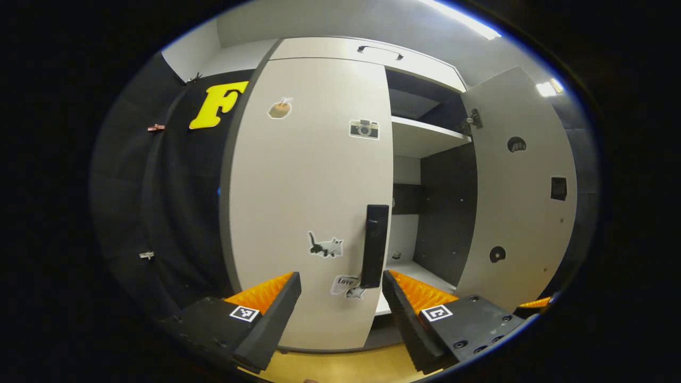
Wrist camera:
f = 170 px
[request] What's the camera depth reading for the long black bar handle located at <375, 246>?
[reply] 22 cm
[request] From the viewpoint of this shot, is the surface at <330, 256> under 40 cm away? Answer yes or no.
[reply] Yes
[request] Has the surface at <212, 154> got more than 30 cm of space between it and the camera? Answer yes or no.
[reply] Yes
[request] Using depth, how far is the long black bar handle located at <375, 246> from the surface at <215, 271>?
[reply] 79 cm
[request] Please tell me the depth of the surface at <215, 271> as seen from the camera.
[reply] 55 cm
[request] Who's farther from the camera here, the surface at <467, 108> or the surface at <201, 221>?
[reply] The surface at <201, 221>
[request] Please tell me the depth of the surface at <478, 147> as seen from the camera.
[reply] 29 cm
